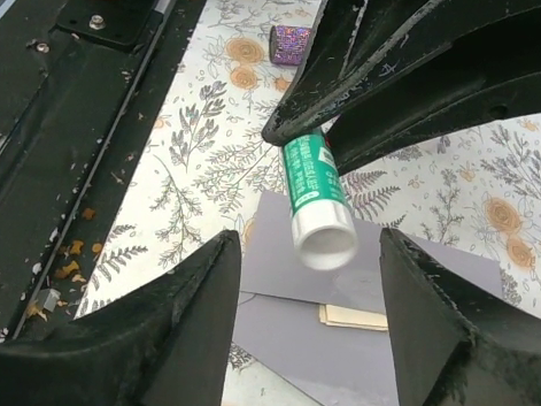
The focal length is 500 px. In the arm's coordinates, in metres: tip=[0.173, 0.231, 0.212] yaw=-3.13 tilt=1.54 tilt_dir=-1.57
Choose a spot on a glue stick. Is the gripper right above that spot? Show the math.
Glue stick: pixel (325, 236)
Going straight down, the gripper lands at: (308, 240)
Gap right in the image ≈ 0.004 m
Gap up in the image ≈ 0.001 m
Image right, in the arm's axes = (cos(yaw), sin(yaw)) = (cos(-3.13), sin(-3.13)) = (-1.000, -0.012)
Image up, in the arm's axes = (-sin(yaw), cos(yaw)) = (0.012, -1.000)
Move = gap right × image right + gap up × image up = 0.004 × (-1.000, -0.012) + 0.001 × (0.012, -1.000) = (-0.004, -0.001) m
Goal = tip + move = (0.173, 0.231) + (-0.004, -0.001) = (0.169, 0.230) m
Length of the move = √((-0.004)² + (-0.001)²) = 0.004 m
Lined up (within 0.02 m)? 0.004 < 0.02, so yes
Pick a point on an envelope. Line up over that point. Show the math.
Envelope: pixel (335, 362)
Going straight down, the gripper lands at: (308, 240)
Gap right in the image ≈ 0.082 m
Gap up in the image ≈ 0.035 m, after correcting for the viewing angle (in raw pixels, the point is below the landing spot)
Image right, in the arm's axes = (cos(yaw), sin(yaw)) = (cos(-3.13), sin(-3.13)) = (-1.000, -0.012)
Image up, in the arm's axes = (-sin(yaw), cos(yaw)) = (0.012, -1.000)
Move = gap right × image right + gap up × image up = 0.082 × (-1.000, -0.012) + 0.035 × (0.012, -1.000) = (-0.082, -0.036) m
Goal = tip + move = (0.173, 0.231) + (-0.082, -0.036) = (0.091, 0.195) m
Length of the move = √((-0.082)² + (-0.036)²) = 0.090 m
Lined up to begin with (within 0.02 m)? 0.090 ≥ 0.02, so no
